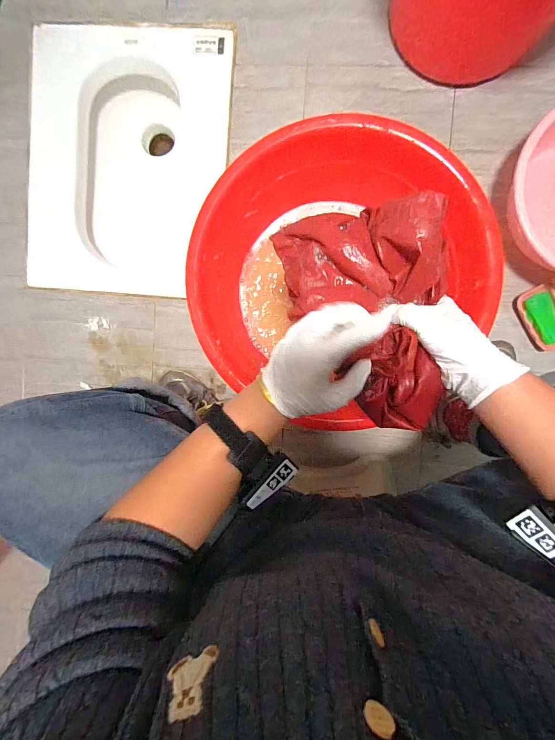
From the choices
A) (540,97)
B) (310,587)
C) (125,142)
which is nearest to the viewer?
(310,587)

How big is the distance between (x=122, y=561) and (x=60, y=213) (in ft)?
2.416

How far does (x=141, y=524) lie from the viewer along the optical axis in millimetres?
273

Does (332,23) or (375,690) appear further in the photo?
(332,23)

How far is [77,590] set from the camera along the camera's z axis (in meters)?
0.228

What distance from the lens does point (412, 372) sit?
34.1 centimetres

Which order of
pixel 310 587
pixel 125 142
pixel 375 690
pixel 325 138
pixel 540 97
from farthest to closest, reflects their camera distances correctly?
1. pixel 125 142
2. pixel 540 97
3. pixel 325 138
4. pixel 310 587
5. pixel 375 690

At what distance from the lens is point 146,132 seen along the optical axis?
0.797 metres

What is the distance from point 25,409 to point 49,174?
0.636 m

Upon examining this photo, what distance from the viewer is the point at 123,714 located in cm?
15.6

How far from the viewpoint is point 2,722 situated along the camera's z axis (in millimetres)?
166

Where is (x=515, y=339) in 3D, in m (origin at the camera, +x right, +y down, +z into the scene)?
(0.490, -0.063, 0.673)

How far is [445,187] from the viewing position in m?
0.509

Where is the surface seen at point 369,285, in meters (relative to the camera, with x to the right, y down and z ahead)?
(0.094, -0.087, 0.336)

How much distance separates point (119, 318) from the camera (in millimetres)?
702

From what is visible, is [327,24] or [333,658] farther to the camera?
[327,24]

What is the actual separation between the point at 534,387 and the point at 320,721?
0.289 m

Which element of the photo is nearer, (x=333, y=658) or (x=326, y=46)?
(x=333, y=658)

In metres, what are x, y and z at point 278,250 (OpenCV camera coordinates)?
(0.001, -0.137, 0.372)

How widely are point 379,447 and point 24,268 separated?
86.3 cm

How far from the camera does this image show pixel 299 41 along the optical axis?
2.120 feet

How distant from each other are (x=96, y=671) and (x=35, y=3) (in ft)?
3.673

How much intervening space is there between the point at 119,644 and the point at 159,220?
0.868 m
